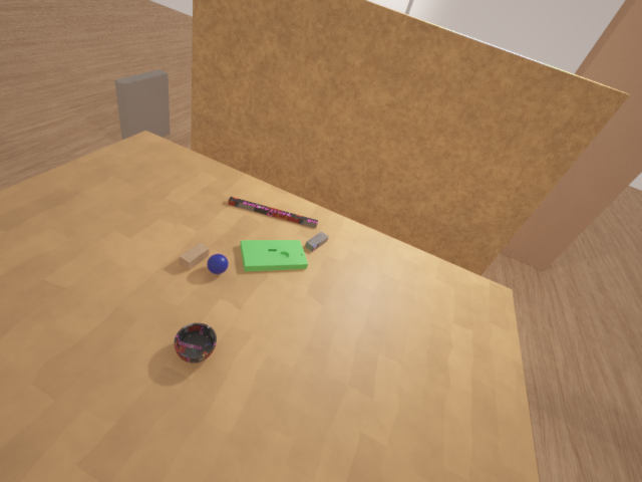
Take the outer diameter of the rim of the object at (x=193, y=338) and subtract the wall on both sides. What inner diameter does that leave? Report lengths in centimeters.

5.9 centimeters

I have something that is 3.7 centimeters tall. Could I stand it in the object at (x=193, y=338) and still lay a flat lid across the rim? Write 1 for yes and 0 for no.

0

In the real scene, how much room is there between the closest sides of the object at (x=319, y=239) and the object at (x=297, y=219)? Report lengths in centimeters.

3.1 centimeters

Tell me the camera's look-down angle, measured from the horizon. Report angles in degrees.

39°

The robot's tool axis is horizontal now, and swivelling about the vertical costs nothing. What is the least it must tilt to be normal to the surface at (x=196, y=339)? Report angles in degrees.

90°

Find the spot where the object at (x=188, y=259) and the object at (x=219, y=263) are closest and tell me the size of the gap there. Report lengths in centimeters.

2.0 centimeters

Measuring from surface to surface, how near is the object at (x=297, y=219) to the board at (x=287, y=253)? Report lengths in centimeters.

8.2 centimeters

